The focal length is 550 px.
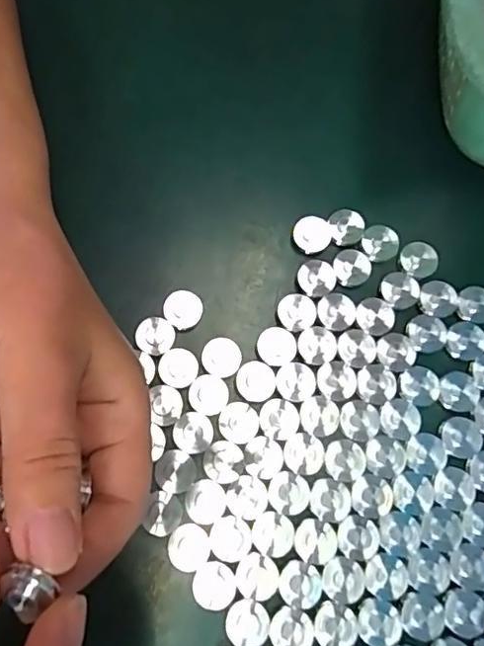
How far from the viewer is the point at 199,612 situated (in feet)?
0.645

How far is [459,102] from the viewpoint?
9.08 inches

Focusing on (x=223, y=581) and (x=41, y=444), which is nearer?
(x=41, y=444)

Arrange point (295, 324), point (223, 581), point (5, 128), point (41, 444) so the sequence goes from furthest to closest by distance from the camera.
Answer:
point (295, 324) → point (223, 581) → point (5, 128) → point (41, 444)

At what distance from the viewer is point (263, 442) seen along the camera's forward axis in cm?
21.2

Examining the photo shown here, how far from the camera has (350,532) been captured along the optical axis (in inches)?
8.18

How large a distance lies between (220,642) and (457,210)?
233mm

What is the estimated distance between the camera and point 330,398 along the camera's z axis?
0.219 metres

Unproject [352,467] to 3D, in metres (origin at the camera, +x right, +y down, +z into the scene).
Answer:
(0.040, 0.054, 0.214)

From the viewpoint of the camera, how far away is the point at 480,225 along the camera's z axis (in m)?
0.296

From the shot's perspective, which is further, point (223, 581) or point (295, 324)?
point (295, 324)

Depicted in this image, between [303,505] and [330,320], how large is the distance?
72mm

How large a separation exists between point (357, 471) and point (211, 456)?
5.4 cm

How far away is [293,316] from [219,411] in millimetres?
49

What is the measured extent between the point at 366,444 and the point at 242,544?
0.060 meters

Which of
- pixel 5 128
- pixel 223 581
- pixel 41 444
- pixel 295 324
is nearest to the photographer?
pixel 41 444

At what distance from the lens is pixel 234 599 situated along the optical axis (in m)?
0.198

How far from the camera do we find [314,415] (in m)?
0.217

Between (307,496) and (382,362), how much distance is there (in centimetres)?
6.0

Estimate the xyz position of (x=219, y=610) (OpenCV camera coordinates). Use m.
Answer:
(-0.008, 0.100, 0.196)

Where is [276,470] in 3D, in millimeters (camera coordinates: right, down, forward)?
(12, 55, 210)

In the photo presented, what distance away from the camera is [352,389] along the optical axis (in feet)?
0.728

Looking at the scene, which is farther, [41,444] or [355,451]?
[355,451]
